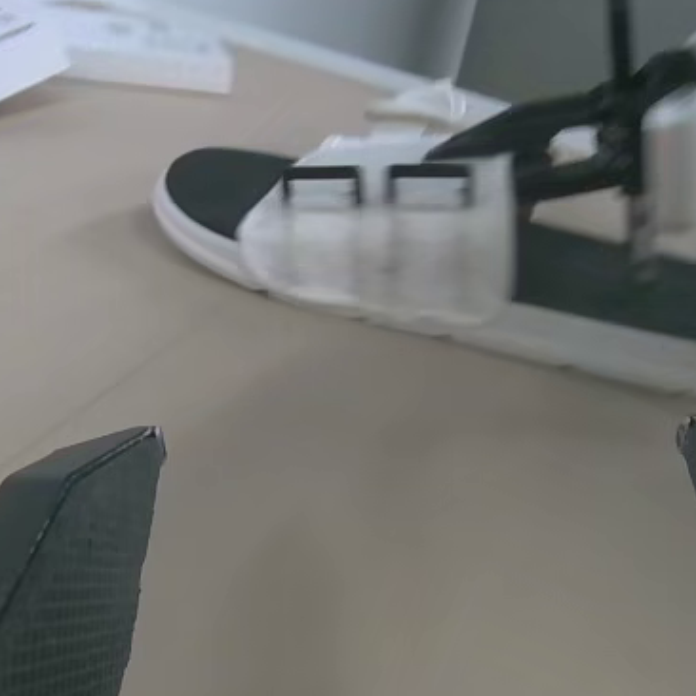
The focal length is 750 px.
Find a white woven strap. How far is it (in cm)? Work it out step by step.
Position in the image: (407, 246)
Opposite edges: (266, 197), (512, 252)
Apparent size = √((512 - 266)² + (252 - 197)²) = 252 px
Physical size ≈ 9.8 cm
Distance = focal length · physical size / apparent size = 750 · 9.8 / 252 = 29.2 cm
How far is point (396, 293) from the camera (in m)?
0.292
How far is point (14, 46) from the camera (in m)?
0.425
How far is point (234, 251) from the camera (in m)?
0.310
